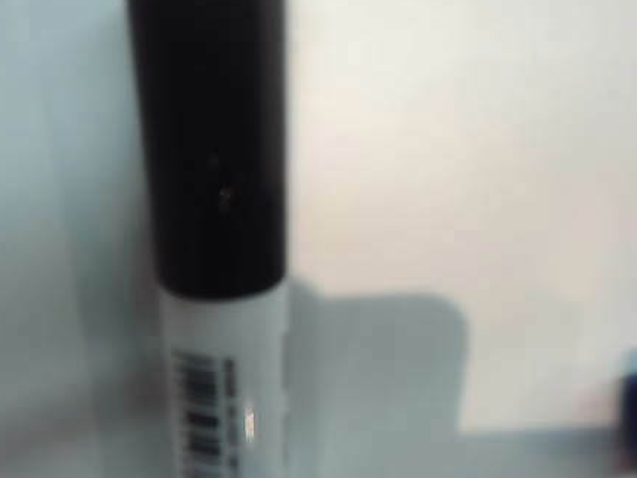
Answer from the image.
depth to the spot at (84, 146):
8 centimeters
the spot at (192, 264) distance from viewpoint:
7 centimeters
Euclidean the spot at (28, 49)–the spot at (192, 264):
3 centimeters
